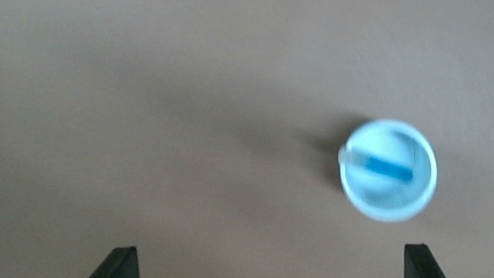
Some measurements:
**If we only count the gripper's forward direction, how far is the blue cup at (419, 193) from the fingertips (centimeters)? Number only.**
25.5

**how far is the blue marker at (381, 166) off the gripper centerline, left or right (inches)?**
4.0 to the right

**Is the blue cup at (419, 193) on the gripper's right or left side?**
right

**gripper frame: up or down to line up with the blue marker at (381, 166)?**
down

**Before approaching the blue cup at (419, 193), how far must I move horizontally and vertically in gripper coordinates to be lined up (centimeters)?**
12.5 to the right, 7.1 down

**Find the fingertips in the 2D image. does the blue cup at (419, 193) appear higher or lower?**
higher

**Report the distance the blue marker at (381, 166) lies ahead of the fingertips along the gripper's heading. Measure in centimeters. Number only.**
32.6

